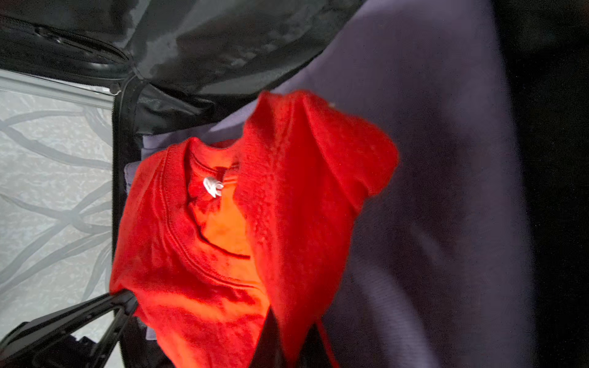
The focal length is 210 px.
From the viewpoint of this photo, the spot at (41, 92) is nineteen inches away.
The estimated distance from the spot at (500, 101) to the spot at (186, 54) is seven inches.
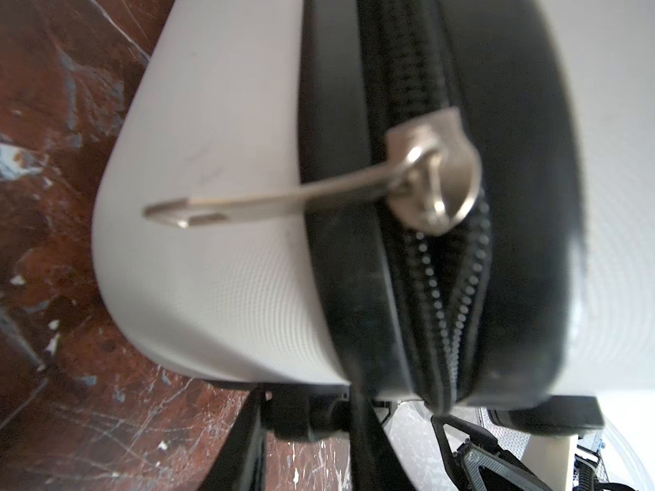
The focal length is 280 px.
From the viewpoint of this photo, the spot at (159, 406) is four inches away.
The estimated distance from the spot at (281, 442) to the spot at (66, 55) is five inches.
